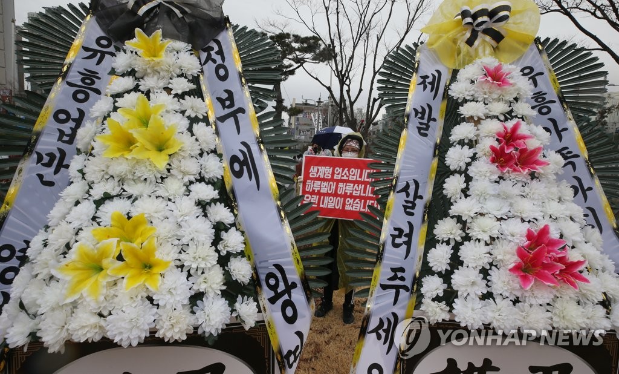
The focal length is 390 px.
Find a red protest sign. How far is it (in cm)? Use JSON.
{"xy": [338, 186], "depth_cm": 297.2}
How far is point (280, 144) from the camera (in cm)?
151.3
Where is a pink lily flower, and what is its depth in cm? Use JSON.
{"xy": [535, 267], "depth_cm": 118.7}
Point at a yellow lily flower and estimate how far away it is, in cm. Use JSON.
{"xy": [125, 230], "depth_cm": 108.7}
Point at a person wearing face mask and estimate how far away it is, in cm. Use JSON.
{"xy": [340, 242], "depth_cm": 285.9}
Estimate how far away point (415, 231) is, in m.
1.404
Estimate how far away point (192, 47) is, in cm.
142.4
